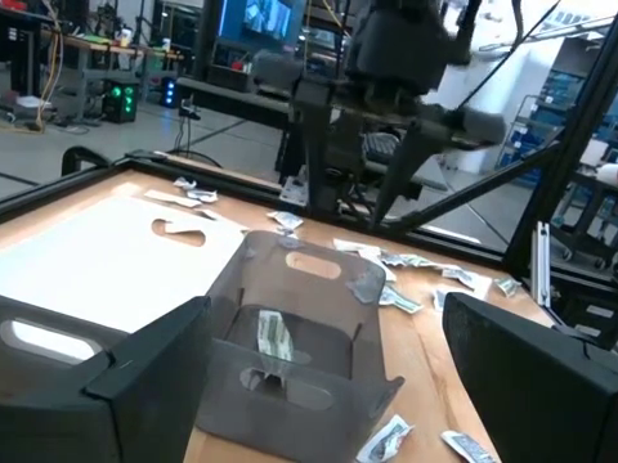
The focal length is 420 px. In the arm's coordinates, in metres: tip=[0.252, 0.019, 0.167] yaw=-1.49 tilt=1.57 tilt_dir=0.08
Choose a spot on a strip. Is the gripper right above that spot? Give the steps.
Strip: at (274, 337)
Spot straight below the gripper: below the picture
Gap right in the picture ≈ 0.018 m
Gap up in the picture ≈ 0.224 m
Picture right, in the arm's axes = (cos(yaw), sin(yaw)) = (cos(-1.49), sin(-1.49)) = (0.081, -0.997)
Picture up, in the arm's axes = (-sin(yaw), cos(yaw)) = (0.997, 0.081)
Move = gap right × picture right + gap up × picture up = 0.018 × (0.081, -0.997) + 0.224 × (0.997, 0.081) = (0.225, 0.000) m
Goal = tip + move = (0.252, 0.019) + (0.225, 0.000) = (0.477, 0.019) m
Distance to move = √(0.225² + 0.000²) = 0.225 m
Lined up (within 0.02 m)? 0.225 ≥ 0.02, so no
